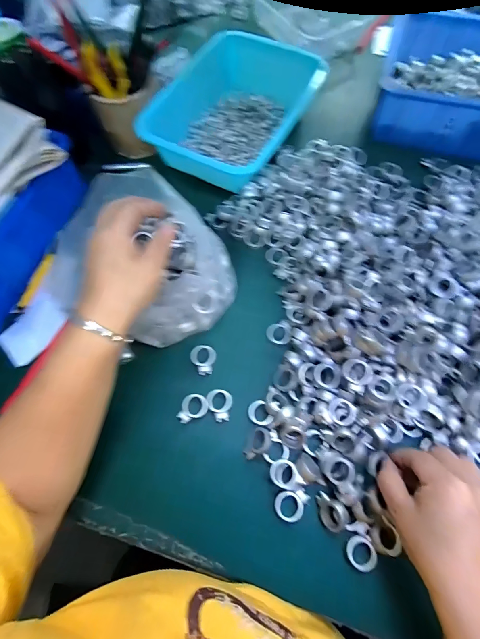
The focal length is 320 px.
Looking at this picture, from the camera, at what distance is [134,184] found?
1.086 ft

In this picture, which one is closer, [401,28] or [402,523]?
[402,523]

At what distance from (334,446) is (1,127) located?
0.496 metres

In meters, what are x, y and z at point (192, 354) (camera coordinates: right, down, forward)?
(-0.056, 0.041, 0.374)

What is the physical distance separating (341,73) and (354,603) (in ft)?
2.681

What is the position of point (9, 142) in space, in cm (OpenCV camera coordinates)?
(-24.6, -19.0, 33.9)

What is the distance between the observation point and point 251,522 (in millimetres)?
322

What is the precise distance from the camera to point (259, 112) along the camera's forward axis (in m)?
0.522

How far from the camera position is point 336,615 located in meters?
0.290

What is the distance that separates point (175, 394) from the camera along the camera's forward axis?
14.68 inches

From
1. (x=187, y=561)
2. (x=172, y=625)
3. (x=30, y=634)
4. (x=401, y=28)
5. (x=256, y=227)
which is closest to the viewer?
(x=30, y=634)

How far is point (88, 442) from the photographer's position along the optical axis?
28.8 centimetres

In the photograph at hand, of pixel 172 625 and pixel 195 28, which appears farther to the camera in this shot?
pixel 195 28

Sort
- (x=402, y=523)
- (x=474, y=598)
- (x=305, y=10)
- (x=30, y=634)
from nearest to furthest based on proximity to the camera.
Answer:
(x=30, y=634)
(x=474, y=598)
(x=402, y=523)
(x=305, y=10)

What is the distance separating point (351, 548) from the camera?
29.5 centimetres

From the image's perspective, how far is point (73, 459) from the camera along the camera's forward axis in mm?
276

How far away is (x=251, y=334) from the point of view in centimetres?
39.9

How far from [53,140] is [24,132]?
60 millimetres

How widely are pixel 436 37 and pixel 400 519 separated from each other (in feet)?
2.279

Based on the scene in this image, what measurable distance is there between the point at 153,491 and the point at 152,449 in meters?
0.042

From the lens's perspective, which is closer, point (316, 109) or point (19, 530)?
point (19, 530)

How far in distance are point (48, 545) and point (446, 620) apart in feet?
1.030

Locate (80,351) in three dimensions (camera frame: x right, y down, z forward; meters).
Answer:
(-0.132, 0.027, 0.263)
